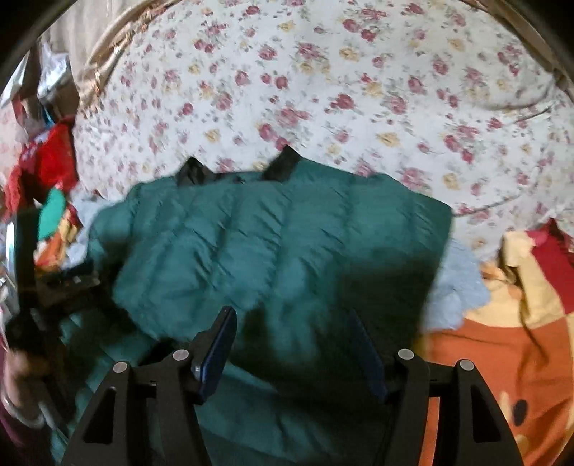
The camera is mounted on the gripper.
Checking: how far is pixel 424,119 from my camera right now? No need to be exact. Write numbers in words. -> two hundred nineteen millimetres
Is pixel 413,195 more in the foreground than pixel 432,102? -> yep
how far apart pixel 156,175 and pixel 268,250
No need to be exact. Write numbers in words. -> three hundred twenty-seven millimetres
